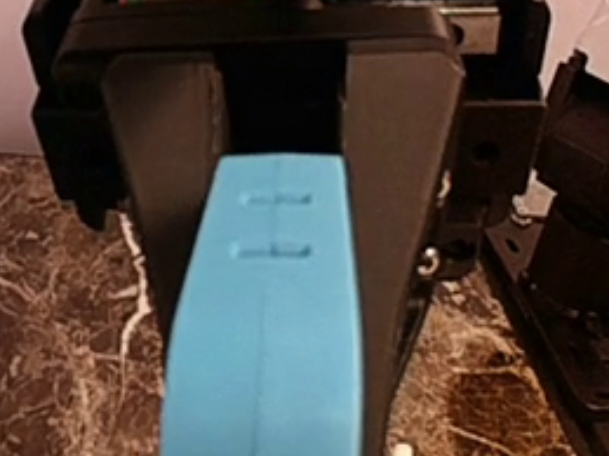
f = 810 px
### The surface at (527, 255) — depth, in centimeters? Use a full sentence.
The depth of the surface at (527, 255) is 52.9 cm.

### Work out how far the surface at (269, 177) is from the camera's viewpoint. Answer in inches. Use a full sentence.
From where the picture was taken, the surface at (269, 177) is about 3.8 in away.

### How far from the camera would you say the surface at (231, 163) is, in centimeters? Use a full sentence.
The surface at (231, 163) lies at roughly 10.2 cm from the camera.

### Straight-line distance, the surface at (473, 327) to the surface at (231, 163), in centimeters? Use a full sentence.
The distance from the surface at (473, 327) to the surface at (231, 163) is 38.3 cm.

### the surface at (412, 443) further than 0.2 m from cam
yes

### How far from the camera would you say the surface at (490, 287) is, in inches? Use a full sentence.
In camera coordinates, the surface at (490, 287) has a depth of 19.9 in.

